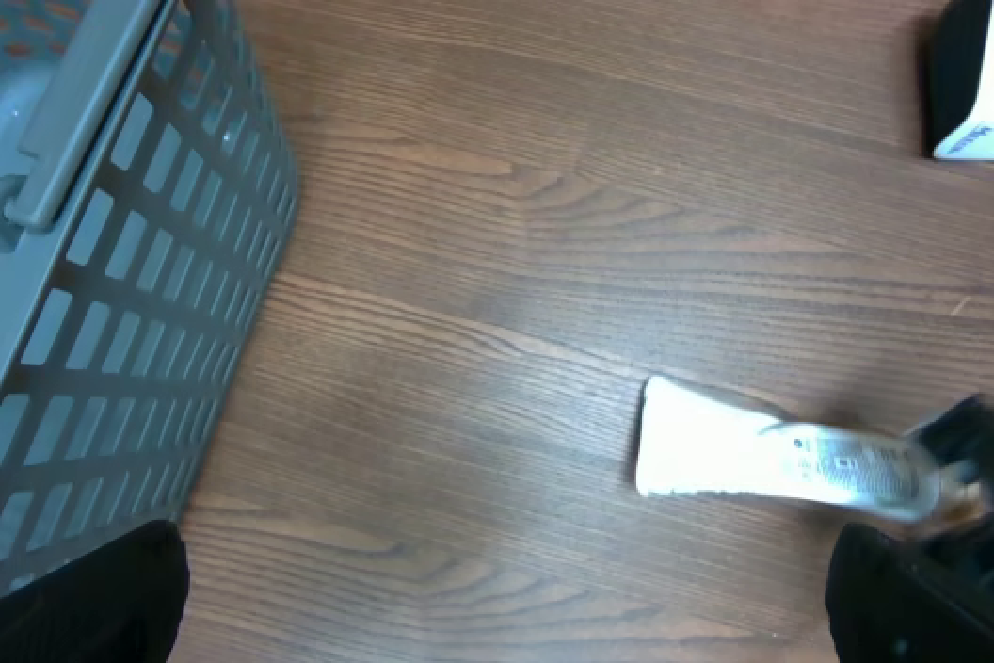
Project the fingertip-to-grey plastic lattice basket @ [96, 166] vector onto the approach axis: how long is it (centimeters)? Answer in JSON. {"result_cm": 12.3}
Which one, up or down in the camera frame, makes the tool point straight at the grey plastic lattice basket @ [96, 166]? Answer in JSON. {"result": "up"}
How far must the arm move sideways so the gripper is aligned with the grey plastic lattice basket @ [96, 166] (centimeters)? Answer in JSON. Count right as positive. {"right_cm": -12.6}
